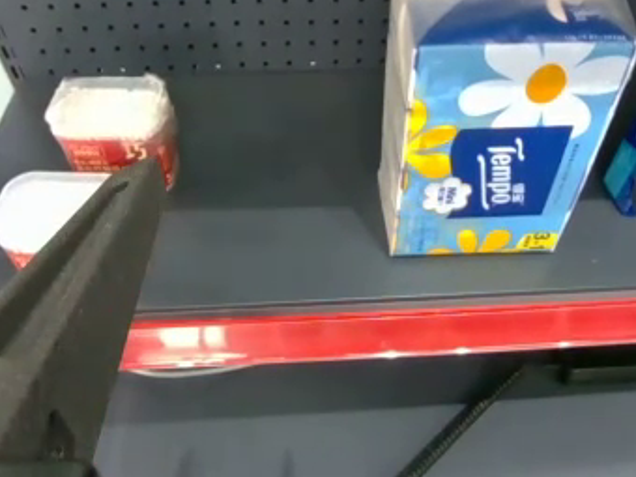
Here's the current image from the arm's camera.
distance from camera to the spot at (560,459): 31.9 in.
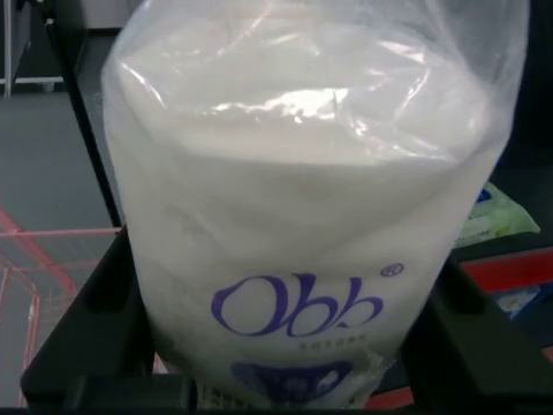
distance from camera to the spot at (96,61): 105.9 in.
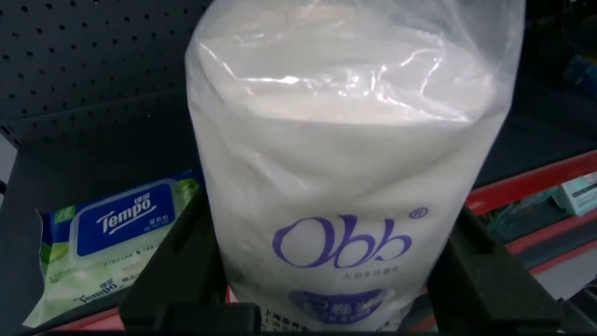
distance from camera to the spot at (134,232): 12.2 in.
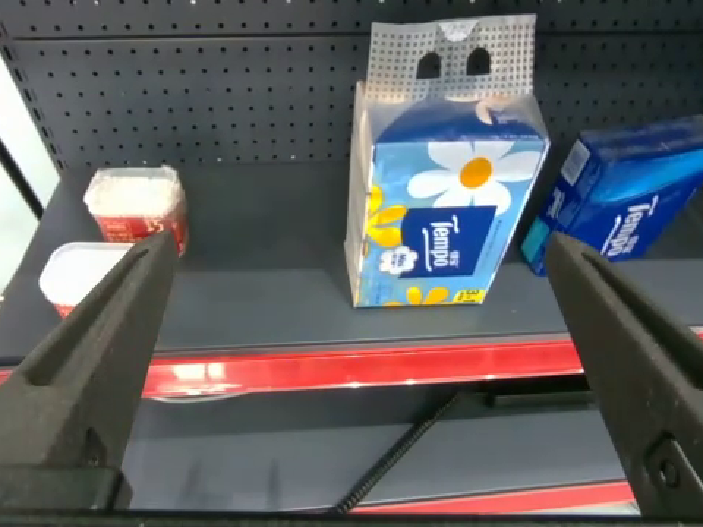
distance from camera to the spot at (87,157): 24.3 in.
